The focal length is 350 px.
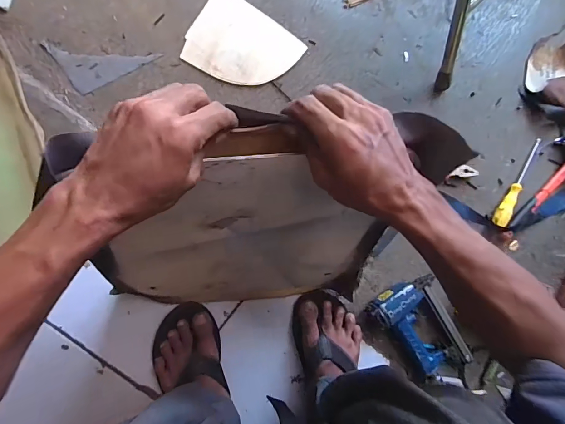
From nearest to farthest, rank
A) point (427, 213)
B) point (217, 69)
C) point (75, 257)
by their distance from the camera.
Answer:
point (75, 257)
point (427, 213)
point (217, 69)

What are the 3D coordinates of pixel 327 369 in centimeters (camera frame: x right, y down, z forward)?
(7.3, 25.4, 57.1)

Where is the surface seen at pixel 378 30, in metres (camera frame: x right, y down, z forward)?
(0.189, -0.358, 0.695)

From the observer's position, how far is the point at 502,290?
308 mm

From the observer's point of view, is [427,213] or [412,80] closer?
[427,213]

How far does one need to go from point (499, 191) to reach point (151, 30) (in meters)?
0.737

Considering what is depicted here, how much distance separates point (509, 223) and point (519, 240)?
0.052 meters

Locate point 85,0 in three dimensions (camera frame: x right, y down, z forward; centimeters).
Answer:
(-35.3, -37.8, 63.1)

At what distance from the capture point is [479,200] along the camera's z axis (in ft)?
2.292

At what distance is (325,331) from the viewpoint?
0.616 meters

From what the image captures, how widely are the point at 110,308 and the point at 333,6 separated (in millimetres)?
689

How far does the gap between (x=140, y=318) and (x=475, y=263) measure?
1.728ft

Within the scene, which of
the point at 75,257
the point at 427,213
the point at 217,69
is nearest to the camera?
the point at 75,257

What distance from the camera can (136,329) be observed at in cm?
60.1

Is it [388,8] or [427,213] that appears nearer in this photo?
[427,213]

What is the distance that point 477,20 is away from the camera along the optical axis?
0.721 meters

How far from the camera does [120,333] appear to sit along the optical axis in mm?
592

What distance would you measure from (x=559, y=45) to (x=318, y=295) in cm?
72.0

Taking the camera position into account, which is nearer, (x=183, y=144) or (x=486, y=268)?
(x=183, y=144)

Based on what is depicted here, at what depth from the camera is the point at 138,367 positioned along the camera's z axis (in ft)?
1.948

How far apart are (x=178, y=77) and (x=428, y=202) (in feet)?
1.715

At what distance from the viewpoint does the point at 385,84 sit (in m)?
0.691

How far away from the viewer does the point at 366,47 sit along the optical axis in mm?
690
